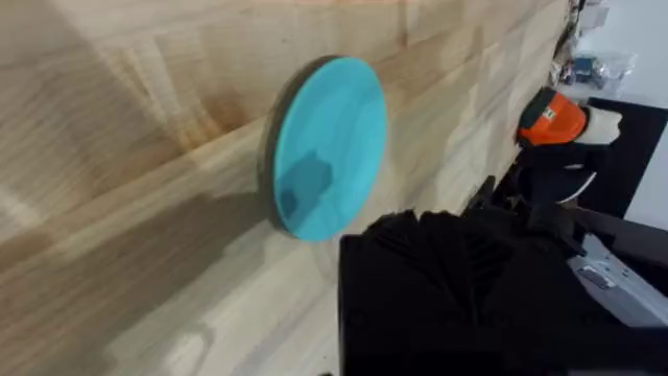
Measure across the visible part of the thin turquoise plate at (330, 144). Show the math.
Physical size: about 11.2 cm
Edge pixels: (307, 239), (352, 58)
Size in pixels = sqrt((352 - 307)^2 + (239 - 58)^2) = 187 px
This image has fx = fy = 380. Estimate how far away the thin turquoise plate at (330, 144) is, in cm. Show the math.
Distance from the camera = focal length * physical size / size in pixels = 380 * 11.2 / 187 = 22.8 cm
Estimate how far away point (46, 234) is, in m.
0.12
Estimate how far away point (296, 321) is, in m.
0.27
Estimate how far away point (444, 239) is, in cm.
17.0
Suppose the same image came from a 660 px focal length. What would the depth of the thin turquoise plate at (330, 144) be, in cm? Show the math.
Distance from the camera = focal length * physical size / size in pixels = 660 * 11.2 / 187 = 39.5 cm
